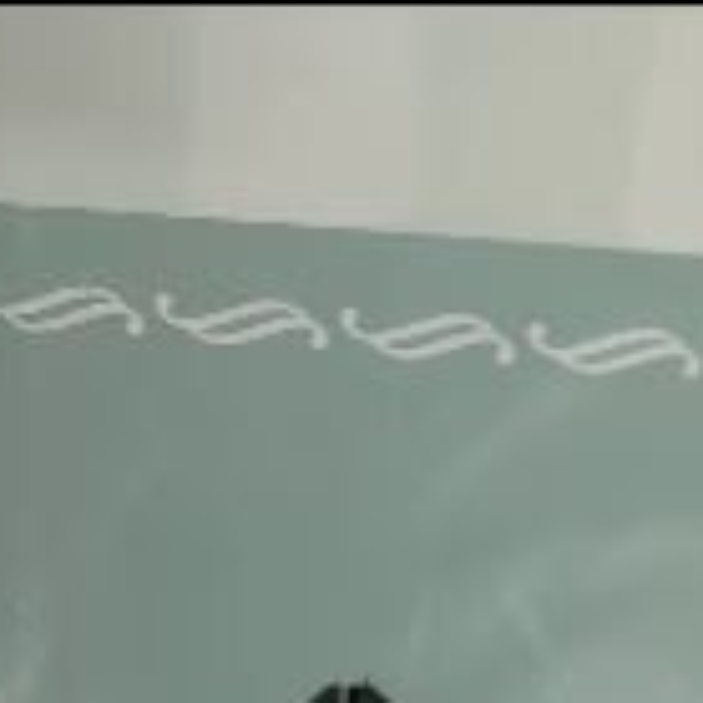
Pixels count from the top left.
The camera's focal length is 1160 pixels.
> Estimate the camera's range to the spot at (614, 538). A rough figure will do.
26 cm
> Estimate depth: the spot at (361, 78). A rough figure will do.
23 cm
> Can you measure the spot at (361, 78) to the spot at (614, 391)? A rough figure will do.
8 cm
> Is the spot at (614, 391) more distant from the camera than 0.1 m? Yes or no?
yes
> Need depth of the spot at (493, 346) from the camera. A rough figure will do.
25 cm
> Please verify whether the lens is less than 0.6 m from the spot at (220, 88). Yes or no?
yes
